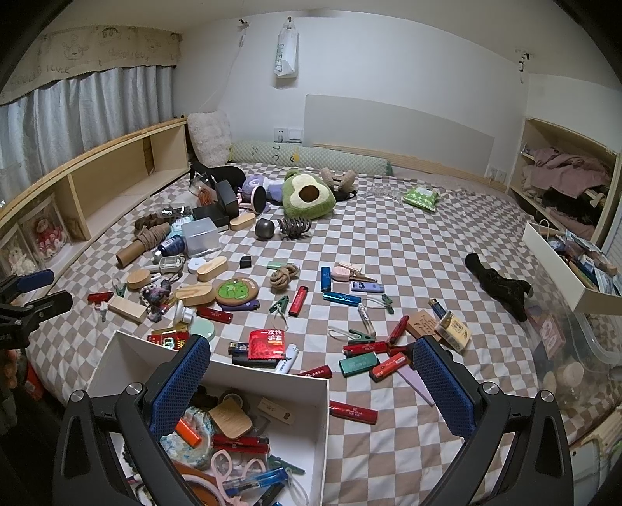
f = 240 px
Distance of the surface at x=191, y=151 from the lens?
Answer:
106.3 cm
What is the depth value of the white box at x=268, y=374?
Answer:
24.7 cm
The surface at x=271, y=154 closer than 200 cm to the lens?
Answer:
yes
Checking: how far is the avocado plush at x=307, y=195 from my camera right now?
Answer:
74.0 cm
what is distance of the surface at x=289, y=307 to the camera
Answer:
49.0 cm
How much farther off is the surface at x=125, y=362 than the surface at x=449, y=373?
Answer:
18.9 cm
